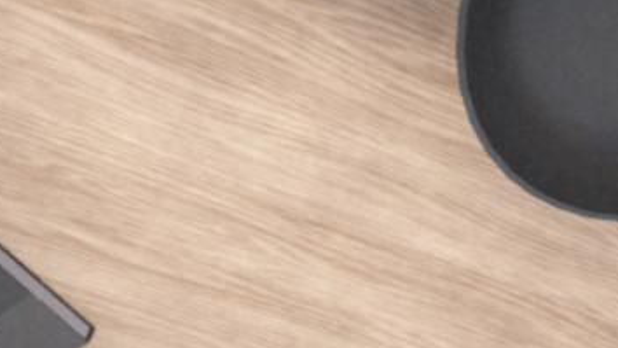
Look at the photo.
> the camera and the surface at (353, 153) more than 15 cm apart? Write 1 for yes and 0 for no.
1
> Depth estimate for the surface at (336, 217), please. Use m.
about 0.317 m
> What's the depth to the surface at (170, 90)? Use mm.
about 287 mm
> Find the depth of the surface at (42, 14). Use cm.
about 27.3 cm
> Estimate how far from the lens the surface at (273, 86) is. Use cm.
about 28.5 cm
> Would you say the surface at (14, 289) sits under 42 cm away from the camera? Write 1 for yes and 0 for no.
1
